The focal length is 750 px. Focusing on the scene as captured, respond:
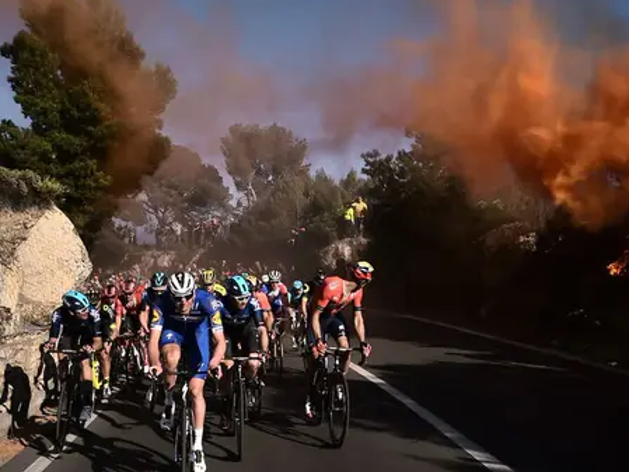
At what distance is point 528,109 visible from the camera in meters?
17.8

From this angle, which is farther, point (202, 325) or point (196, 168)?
point (196, 168)

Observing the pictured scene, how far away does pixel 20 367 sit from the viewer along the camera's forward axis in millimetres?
9236

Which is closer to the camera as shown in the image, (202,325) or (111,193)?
(202,325)

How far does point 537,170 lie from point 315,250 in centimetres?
4048

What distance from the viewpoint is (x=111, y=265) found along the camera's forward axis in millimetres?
58675

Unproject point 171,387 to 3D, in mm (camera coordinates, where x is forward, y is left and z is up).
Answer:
(7002, 1328, -1406)

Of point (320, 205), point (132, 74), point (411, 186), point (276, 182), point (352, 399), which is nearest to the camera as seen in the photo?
point (352, 399)

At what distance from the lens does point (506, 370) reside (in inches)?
512

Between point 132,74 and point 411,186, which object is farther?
point 411,186

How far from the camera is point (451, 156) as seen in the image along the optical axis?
2509 cm

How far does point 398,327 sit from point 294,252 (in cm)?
3735

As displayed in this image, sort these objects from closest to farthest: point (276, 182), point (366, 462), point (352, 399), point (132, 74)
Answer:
point (366, 462) → point (352, 399) → point (132, 74) → point (276, 182)

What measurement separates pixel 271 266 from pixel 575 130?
48.7m

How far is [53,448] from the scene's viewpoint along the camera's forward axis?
306 inches

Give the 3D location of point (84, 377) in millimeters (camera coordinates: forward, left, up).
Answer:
(8725, 2663, -1640)

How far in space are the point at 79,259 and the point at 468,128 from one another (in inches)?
443

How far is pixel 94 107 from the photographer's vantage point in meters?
23.3

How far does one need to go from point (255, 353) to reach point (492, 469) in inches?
127

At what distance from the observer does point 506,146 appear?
18.9 meters

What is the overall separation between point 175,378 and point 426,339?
1354 cm

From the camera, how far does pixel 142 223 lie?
70666 millimetres

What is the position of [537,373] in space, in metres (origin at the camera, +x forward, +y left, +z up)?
(12.55, -3.70, -2.28)
